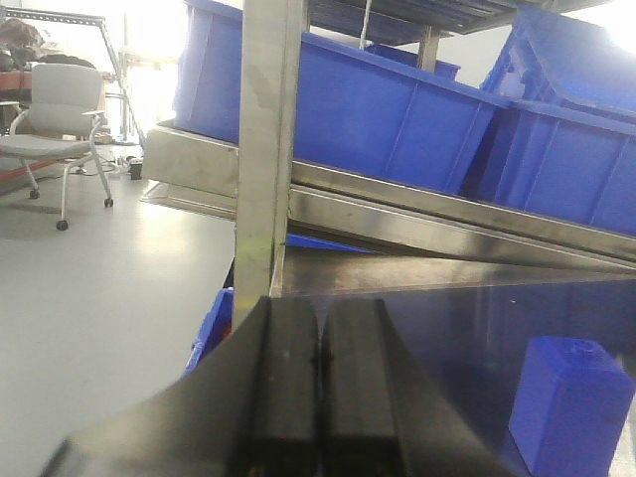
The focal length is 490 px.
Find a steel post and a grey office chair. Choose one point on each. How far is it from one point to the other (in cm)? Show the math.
Steel post: at (266, 148), depth ≈ 58.1 cm
Grey office chair: at (55, 114), depth ≈ 272.0 cm
Offset in the image plane ≈ 141.0 cm
Depth offset = 272.0 - 58.1 = 213.9 cm
Distance = √(offset in the image plane² + depth offset²) = √(141.0² + 213.9²) = 256.2 cm
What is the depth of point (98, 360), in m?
1.50
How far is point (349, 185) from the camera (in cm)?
65.0
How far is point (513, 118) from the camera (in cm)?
70.4
